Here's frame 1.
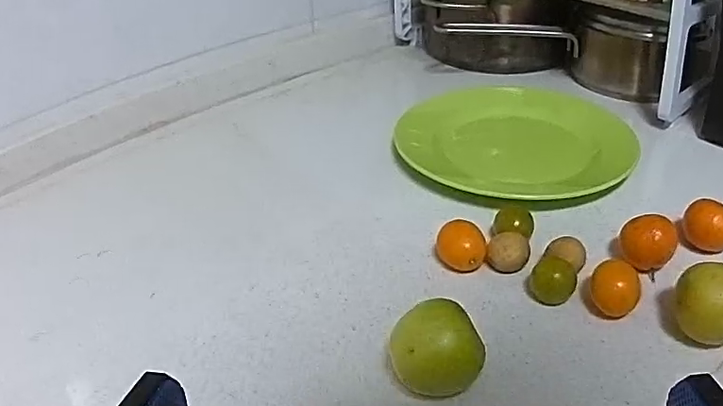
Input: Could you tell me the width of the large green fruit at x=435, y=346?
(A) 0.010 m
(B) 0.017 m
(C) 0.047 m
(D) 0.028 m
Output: C
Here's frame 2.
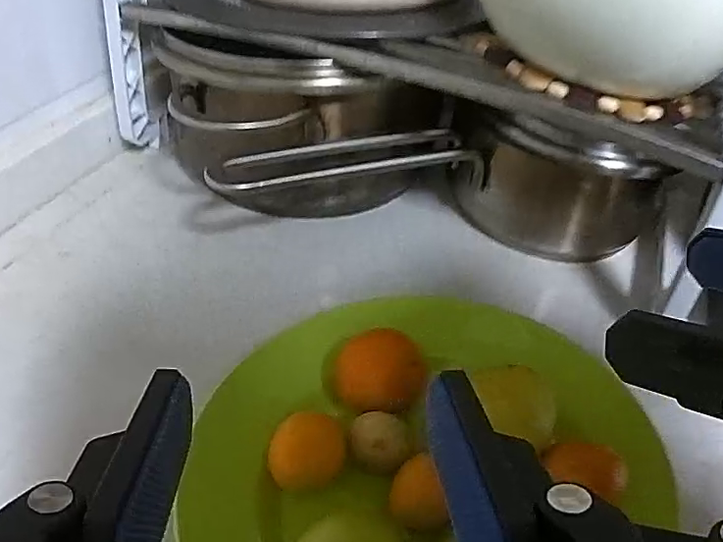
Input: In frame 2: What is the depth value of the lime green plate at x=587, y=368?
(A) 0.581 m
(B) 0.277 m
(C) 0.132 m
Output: B
